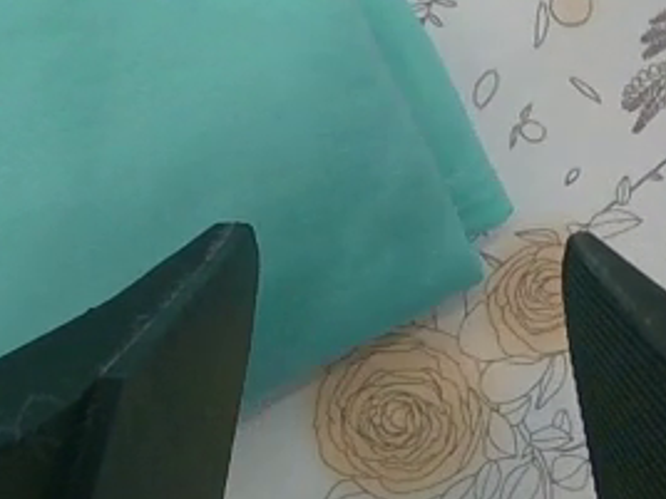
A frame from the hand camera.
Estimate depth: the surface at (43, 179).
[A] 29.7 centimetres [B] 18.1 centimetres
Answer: B
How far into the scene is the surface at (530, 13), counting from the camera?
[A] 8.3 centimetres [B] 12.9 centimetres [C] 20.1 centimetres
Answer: C
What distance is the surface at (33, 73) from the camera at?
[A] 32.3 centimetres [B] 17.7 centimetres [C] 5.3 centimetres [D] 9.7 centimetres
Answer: B
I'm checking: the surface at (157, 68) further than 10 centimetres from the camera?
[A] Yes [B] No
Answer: A
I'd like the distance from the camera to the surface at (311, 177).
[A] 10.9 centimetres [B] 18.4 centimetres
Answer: B
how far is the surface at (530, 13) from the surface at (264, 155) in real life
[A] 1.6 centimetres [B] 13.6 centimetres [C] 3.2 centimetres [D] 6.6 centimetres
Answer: D
